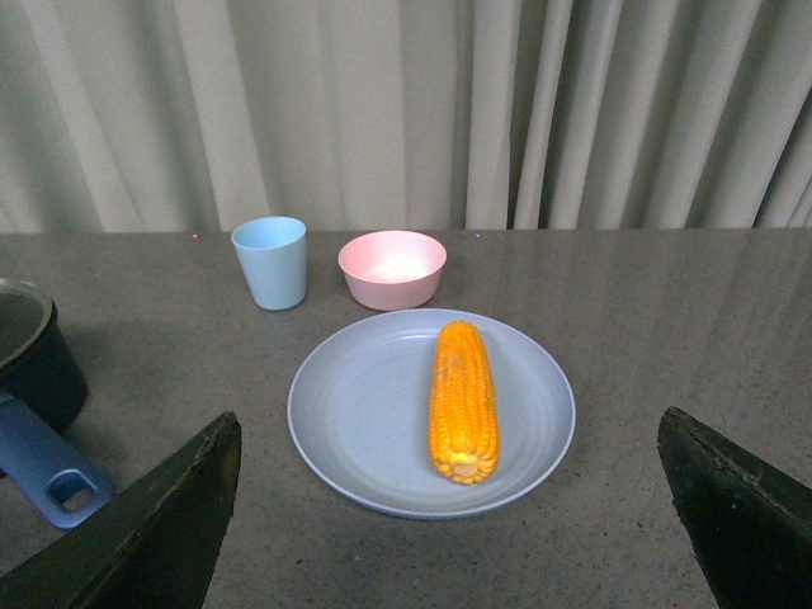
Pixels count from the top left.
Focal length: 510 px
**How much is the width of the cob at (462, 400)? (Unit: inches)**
Just about 2.0 inches.

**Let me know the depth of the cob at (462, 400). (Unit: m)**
The cob at (462, 400) sits about 0.363 metres away.

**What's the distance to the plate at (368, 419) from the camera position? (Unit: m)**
0.406 metres or so.

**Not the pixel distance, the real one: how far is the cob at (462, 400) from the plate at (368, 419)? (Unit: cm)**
I get 8.6 centimetres.

